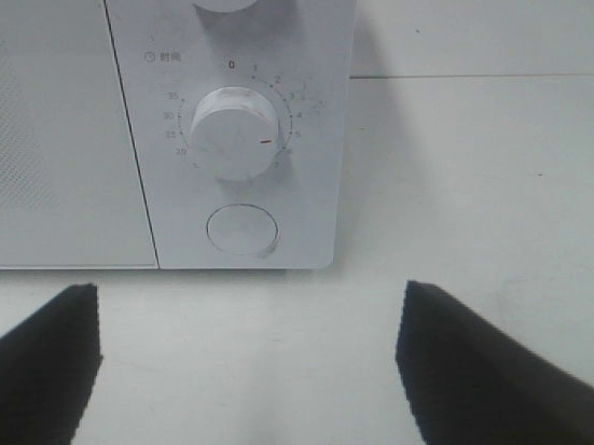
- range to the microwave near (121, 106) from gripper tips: 0.137m
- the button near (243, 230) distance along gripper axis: 0.142m
